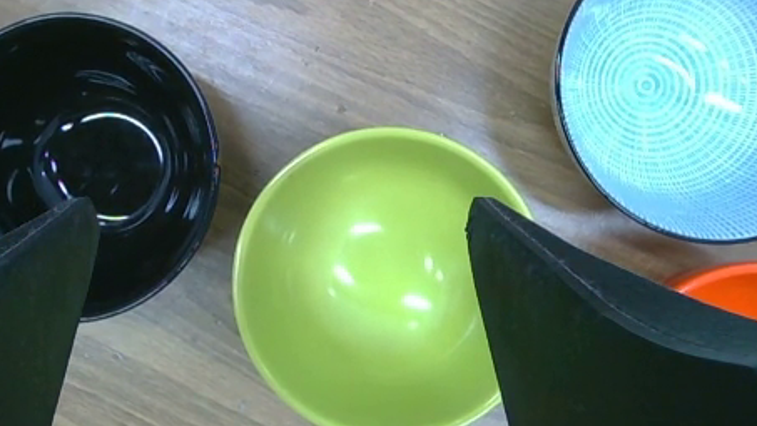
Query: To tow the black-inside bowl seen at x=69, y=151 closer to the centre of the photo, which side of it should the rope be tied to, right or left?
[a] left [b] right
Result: b
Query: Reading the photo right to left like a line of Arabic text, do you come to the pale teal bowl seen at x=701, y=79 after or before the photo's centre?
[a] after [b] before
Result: b
